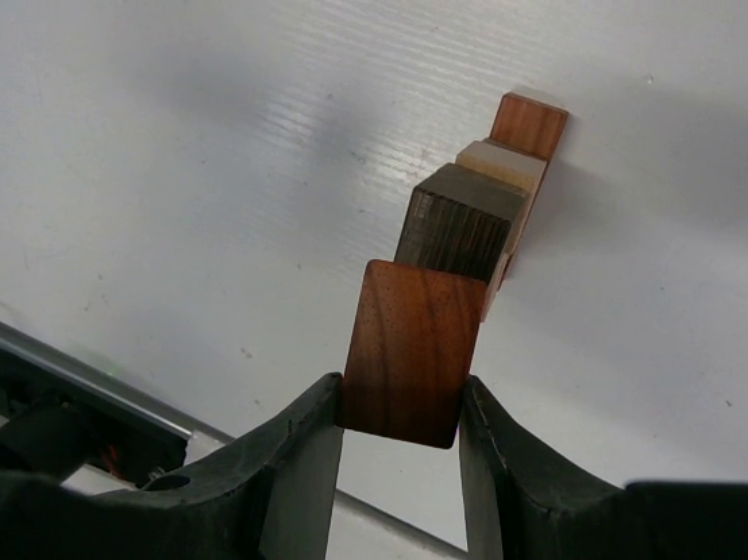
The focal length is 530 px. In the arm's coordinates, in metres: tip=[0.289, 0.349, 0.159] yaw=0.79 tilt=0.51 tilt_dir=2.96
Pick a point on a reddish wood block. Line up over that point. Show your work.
Reddish wood block: at (419, 313)
Spot straight below the gripper: (400, 386)
Offset right in the picture ≈ 0.008 m
Offset up in the picture ≈ 0.028 m
Picture right, in the arm's axes = (cos(yaw), sin(yaw)) = (cos(0.79), sin(0.79)) = (0.704, 0.710)
Picture up, in the arm's axes = (-sin(yaw), cos(yaw)) = (-0.710, 0.704)
Move = offset right × picture right + offset up × picture up = 0.008 × (0.704, 0.710) + 0.028 × (-0.710, 0.704) = (-0.014, 0.025) m
Goal = tip + move = (0.289, 0.349) + (-0.014, 0.025) = (0.275, 0.374) m
Length of the move = √((-0.014)² + 0.025²) = 0.029 m
Already lined up (within 0.02 m)? 0.029 ≥ 0.02, so no
